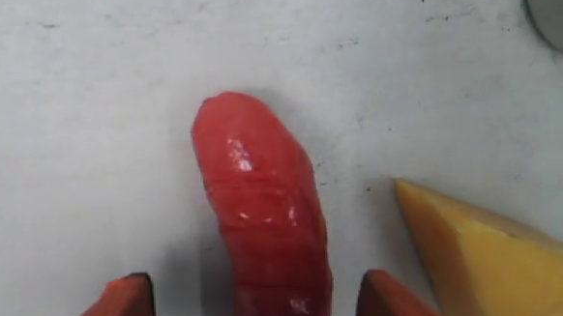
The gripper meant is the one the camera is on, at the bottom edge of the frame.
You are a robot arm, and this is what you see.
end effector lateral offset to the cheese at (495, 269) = 2.5 in right
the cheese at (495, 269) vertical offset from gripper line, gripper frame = 0.2 in up
